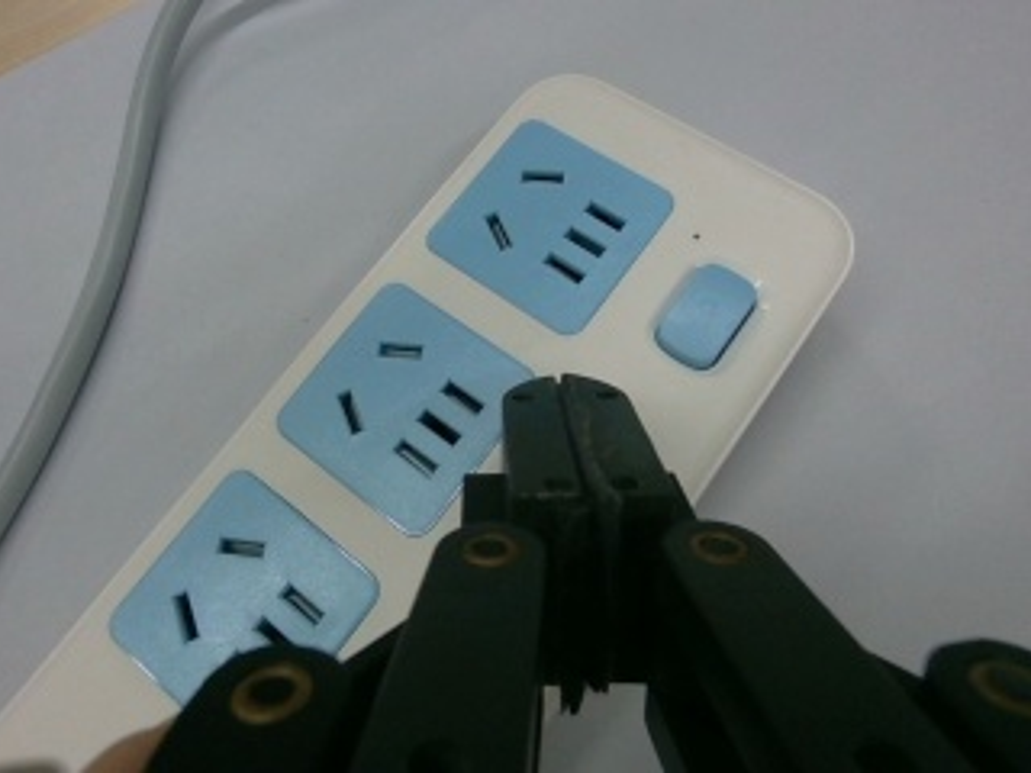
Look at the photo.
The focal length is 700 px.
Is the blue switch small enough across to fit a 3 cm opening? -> Yep
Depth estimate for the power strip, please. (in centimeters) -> Roughly 12.4 cm from the viewpoint.
